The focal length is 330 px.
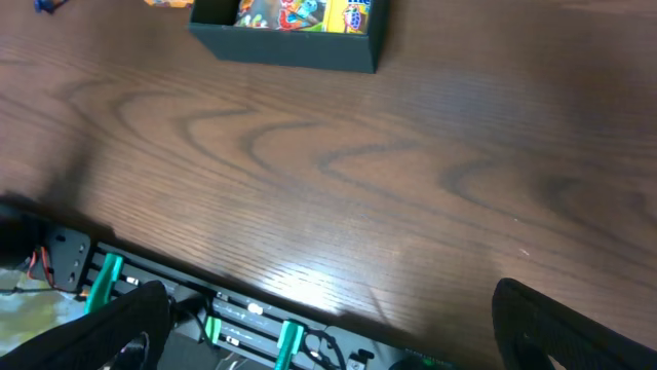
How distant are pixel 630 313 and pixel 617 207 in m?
0.097

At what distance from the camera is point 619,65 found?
33.3cm

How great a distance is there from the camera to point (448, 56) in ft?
1.213

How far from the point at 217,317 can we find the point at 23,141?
0.399 metres

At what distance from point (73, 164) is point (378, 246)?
426 millimetres

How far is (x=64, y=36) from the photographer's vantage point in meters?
0.492

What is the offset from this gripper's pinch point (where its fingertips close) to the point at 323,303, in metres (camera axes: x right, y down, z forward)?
(-0.002, 0.095, 0.264)

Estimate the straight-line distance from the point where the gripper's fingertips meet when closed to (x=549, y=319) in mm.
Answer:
54

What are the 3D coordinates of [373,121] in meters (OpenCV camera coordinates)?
(0.054, -0.070, 0.377)

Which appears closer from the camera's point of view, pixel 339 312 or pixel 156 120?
pixel 339 312

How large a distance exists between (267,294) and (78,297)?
0.242 metres

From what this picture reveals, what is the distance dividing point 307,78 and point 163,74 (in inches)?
7.94

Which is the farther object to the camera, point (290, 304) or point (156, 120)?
point (156, 120)

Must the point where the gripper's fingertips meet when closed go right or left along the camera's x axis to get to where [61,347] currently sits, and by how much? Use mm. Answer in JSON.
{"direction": "left", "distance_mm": 50}

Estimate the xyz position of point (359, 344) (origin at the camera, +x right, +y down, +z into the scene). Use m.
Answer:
(0.033, 0.156, 0.322)

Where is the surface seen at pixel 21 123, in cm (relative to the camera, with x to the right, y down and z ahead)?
(-44.7, -8.8, 48.4)

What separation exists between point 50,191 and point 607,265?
0.665 m

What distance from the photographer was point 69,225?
1.449 feet

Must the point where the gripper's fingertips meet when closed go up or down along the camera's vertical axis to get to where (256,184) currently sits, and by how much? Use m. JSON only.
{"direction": "up", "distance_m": 0.034}

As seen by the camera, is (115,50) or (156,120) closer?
(156,120)

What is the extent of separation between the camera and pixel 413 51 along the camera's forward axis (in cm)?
37.9

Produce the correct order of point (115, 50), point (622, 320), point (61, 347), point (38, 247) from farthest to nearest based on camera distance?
point (115, 50) > point (38, 247) > point (622, 320) > point (61, 347)

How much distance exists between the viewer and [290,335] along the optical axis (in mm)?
336

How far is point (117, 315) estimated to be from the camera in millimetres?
76

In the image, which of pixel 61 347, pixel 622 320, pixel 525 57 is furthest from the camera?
pixel 525 57

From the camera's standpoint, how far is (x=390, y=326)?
0.342 metres

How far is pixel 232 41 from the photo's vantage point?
371 millimetres
